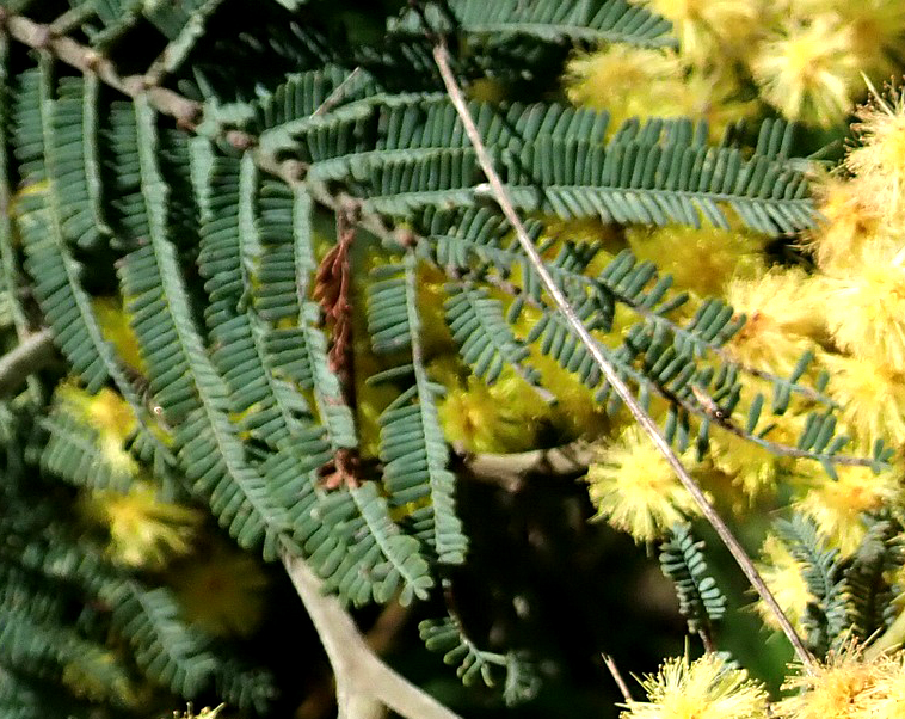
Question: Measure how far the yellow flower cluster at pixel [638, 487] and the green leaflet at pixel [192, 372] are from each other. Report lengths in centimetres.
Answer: 3.4

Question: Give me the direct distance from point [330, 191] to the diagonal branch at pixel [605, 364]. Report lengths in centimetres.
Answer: 2.4

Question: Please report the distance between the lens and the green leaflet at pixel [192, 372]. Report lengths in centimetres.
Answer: 10.2

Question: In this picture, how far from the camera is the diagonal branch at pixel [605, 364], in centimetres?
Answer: 9.5

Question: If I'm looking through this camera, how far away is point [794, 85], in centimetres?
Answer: 10.3

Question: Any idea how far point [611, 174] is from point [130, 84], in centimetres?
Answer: 3.6

